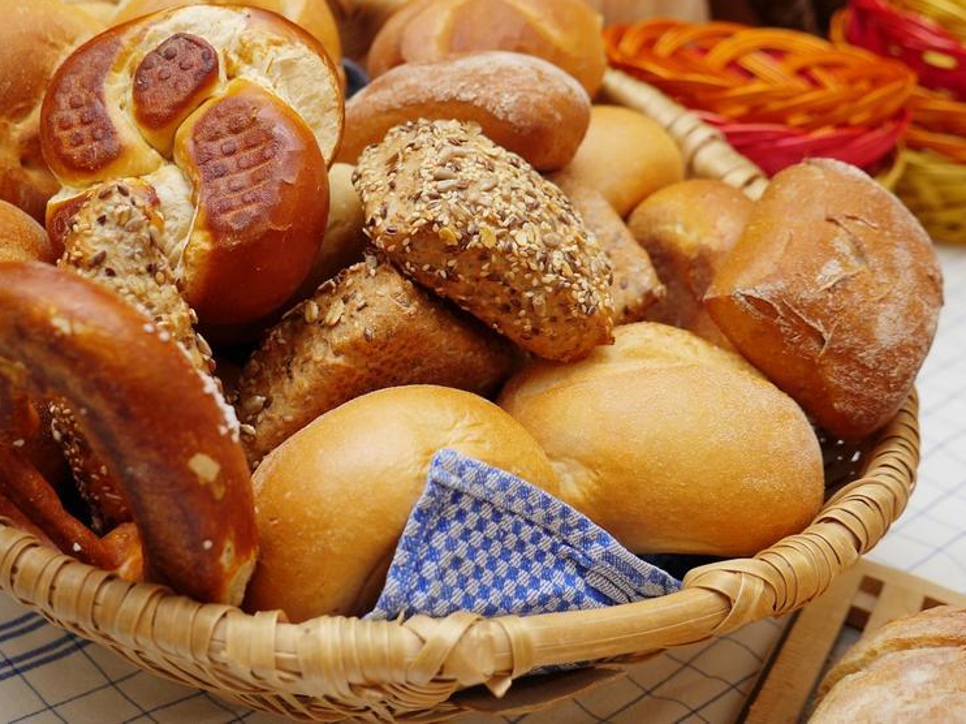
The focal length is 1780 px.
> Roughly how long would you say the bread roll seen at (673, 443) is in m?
0.125 m
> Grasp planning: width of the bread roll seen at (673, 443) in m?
0.081 m
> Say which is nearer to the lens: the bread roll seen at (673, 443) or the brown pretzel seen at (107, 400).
the brown pretzel
